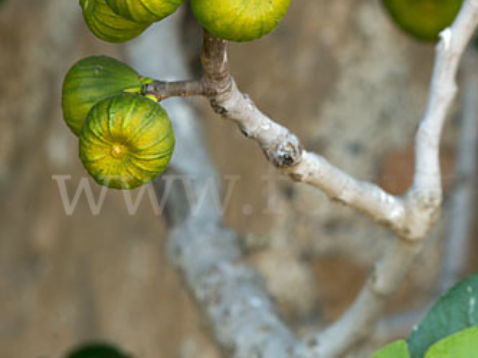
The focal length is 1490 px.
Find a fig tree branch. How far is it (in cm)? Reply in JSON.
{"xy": [281, 138], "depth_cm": 58.5}
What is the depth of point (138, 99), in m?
0.54
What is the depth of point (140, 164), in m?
0.54
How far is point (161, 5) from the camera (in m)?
0.52
